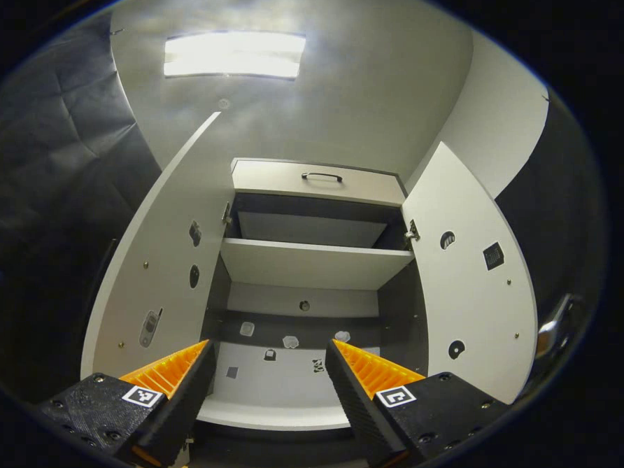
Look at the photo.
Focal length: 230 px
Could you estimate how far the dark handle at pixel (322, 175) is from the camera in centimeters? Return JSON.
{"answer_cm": 62.7}
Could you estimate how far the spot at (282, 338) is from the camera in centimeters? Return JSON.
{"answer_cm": 57.5}
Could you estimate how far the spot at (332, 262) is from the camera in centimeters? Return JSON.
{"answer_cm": 54.8}
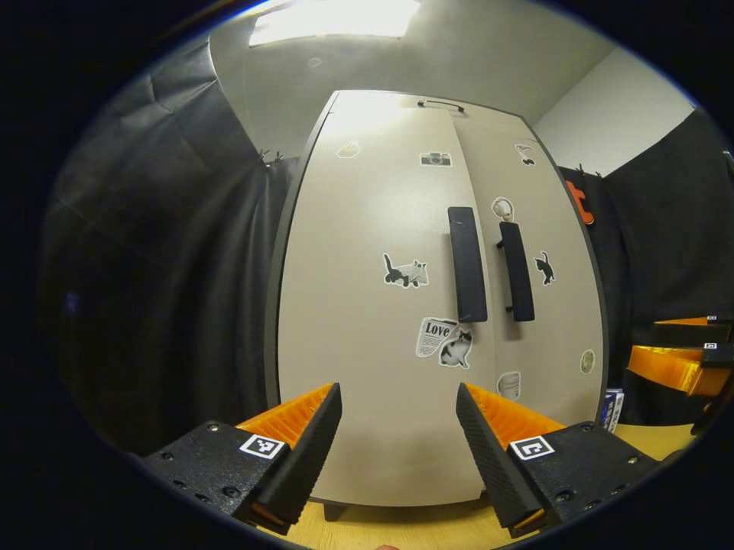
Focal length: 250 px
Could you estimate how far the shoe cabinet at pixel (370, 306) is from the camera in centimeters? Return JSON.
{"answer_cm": 28.3}
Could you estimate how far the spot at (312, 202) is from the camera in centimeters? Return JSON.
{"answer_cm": 34.2}
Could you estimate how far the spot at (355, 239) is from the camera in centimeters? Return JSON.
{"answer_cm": 31.4}
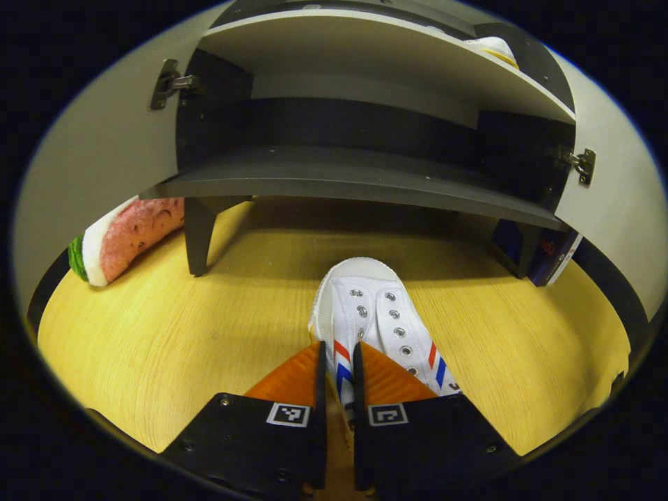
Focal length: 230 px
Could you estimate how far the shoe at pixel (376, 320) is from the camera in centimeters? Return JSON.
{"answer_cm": 15.2}
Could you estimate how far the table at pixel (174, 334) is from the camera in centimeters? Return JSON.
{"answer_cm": 16.7}
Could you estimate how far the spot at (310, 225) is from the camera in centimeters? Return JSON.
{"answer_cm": 35.7}
